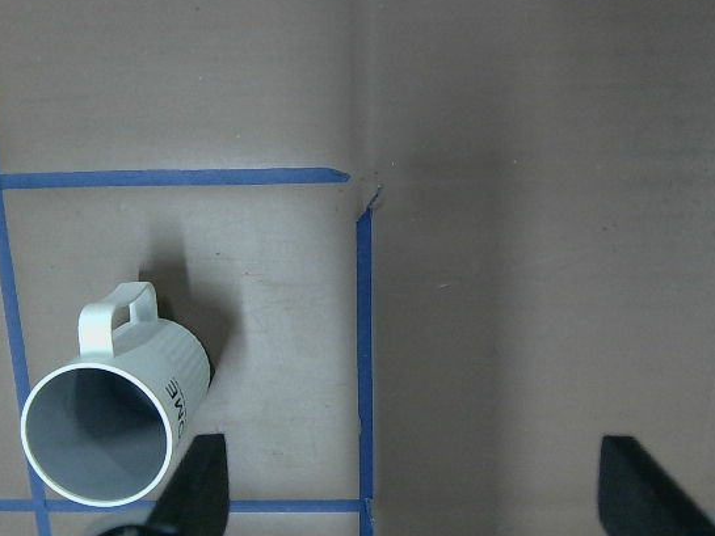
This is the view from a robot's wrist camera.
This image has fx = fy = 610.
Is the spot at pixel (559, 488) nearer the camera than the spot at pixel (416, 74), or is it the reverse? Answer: The spot at pixel (416, 74)
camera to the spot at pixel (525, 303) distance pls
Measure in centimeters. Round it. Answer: Around 41 centimetres
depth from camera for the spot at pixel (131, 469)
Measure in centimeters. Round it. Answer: Around 37 centimetres
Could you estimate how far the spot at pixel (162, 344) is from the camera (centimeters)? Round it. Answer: Around 37 centimetres
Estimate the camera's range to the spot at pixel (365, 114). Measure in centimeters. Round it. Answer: Around 38 centimetres
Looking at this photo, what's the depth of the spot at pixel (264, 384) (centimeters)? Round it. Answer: Around 42 centimetres
